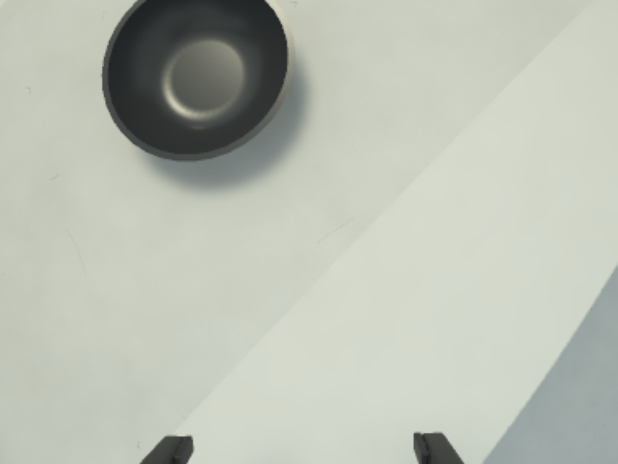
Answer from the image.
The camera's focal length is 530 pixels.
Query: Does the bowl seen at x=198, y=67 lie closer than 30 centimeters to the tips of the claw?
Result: Yep.
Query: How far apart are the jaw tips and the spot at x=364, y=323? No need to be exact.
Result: The gap is 10 centimeters.
